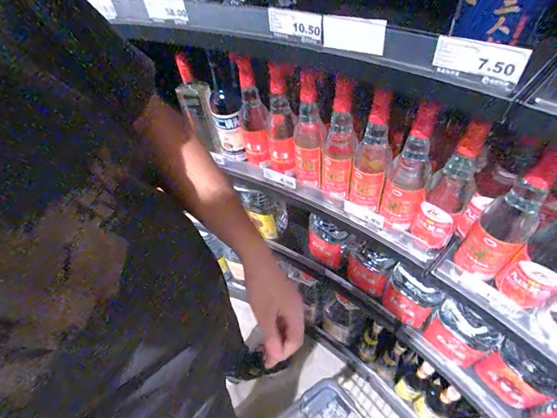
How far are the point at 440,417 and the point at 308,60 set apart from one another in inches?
38.99

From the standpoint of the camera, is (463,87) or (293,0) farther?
(293,0)

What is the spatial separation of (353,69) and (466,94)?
15.6 centimetres

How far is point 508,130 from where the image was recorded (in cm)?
37.5

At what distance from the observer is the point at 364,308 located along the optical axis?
90.5 centimetres

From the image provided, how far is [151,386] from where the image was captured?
442 millimetres

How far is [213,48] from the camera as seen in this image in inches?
23.72

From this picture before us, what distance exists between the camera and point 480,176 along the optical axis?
0.458m

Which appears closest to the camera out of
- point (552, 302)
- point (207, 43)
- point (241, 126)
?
point (552, 302)

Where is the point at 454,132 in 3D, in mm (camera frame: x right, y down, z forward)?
(251, -109, 442)

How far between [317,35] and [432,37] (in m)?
0.163

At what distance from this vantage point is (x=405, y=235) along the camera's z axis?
0.593 meters

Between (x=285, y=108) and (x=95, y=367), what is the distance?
20.89 inches

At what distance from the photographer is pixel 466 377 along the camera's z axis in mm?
711

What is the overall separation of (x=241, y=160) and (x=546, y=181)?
585mm

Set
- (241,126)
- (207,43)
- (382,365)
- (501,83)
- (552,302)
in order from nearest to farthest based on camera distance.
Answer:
(501,83)
(552,302)
(207,43)
(241,126)
(382,365)

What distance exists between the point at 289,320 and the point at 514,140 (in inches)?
14.21

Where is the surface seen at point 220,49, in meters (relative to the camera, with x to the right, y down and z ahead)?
(-0.112, -0.307, 0.598)

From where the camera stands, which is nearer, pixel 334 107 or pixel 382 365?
pixel 334 107

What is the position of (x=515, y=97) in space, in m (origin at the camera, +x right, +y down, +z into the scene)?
(0.250, -0.118, 0.327)

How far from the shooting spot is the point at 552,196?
1.308ft

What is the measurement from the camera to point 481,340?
1.956 feet

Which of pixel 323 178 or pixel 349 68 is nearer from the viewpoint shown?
pixel 349 68
